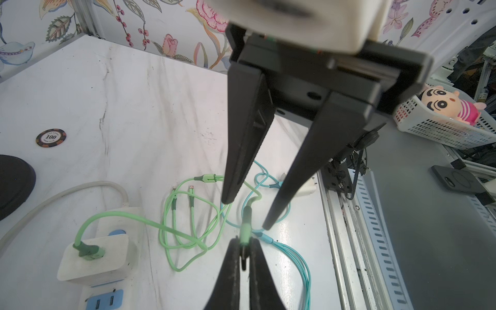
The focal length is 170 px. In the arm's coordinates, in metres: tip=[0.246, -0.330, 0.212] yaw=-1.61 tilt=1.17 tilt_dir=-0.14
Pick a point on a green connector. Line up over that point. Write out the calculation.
Green connector: pixel (246, 233)
Spot straight below the gripper: (215, 284)
Error right in the picture ≈ 0.000 m
Error up in the picture ≈ 0.007 m
Picture right, in the arm's axes = (cos(yaw), sin(yaw)) = (cos(-1.61), sin(-1.61)) = (-0.039, -0.999)
Picture up, in the arm's axes = (-sin(yaw), cos(yaw)) = (0.999, -0.039)
Move = error right × picture right + error up × picture up = 0.000 × (-0.039, -0.999) + 0.007 × (0.999, -0.039) = (0.007, 0.000) m
Goal = tip + move = (0.246, -0.330) + (0.007, 0.000) = (0.253, -0.330) m
Length of the move = √(0.007² + 0.000²) = 0.007 m
Lined up before the move (within 0.02 m)? 0.007 < 0.02, so yes
